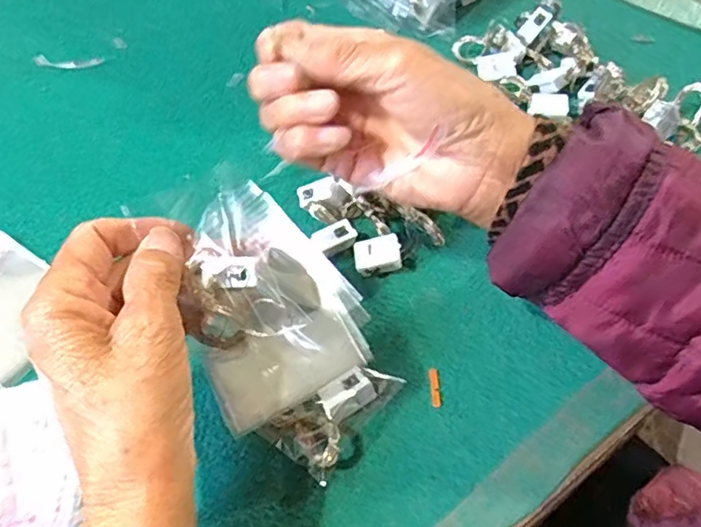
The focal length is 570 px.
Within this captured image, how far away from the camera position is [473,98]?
246mm

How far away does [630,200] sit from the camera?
0.25 metres

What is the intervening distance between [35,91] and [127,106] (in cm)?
8.1

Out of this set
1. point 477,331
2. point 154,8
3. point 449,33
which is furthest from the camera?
point 154,8

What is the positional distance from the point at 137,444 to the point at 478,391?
0.18 m

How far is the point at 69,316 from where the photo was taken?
21.6 cm

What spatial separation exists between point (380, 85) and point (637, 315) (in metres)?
0.15

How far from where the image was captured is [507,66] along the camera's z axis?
1.444 ft

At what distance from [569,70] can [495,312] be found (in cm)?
20.2

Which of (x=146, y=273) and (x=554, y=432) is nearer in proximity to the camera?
(x=146, y=273)

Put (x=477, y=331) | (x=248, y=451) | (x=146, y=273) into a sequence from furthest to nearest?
(x=477, y=331)
(x=248, y=451)
(x=146, y=273)

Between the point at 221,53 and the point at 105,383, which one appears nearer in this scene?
the point at 105,383

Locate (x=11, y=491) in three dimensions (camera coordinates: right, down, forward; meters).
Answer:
(-0.163, 0.109, 0.276)

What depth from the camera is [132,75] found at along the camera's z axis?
0.47 metres

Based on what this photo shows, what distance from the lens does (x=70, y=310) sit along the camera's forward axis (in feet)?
0.71

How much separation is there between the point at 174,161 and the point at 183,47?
0.450 feet

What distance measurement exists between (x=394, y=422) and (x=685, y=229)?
0.16m

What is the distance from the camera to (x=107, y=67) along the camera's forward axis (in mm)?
475

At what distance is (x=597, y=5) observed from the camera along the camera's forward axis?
0.50 m

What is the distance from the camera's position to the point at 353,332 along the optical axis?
0.27 m

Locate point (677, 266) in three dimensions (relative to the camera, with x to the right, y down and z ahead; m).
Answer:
(0.143, 0.001, 0.251)

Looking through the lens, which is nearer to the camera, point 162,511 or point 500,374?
point 162,511

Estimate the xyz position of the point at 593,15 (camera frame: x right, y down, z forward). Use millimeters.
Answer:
(208, -211, 491)
